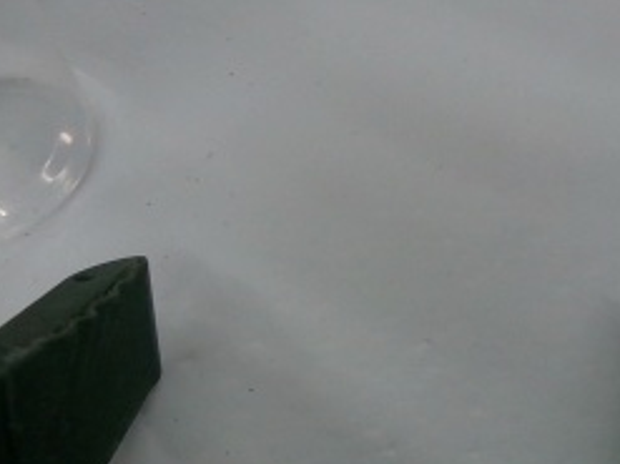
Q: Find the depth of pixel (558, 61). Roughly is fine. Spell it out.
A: Five inches
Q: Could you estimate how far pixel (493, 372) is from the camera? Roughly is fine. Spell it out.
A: Four inches
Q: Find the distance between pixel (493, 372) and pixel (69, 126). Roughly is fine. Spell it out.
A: Four inches
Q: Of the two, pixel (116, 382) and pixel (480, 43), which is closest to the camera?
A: Pixel (116, 382)
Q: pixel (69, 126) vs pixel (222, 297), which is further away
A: Pixel (69, 126)
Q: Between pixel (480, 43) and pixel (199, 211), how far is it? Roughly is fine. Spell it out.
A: Three inches
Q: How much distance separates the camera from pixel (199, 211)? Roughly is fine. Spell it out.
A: Five inches
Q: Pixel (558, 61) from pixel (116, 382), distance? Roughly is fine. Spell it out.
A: Five inches
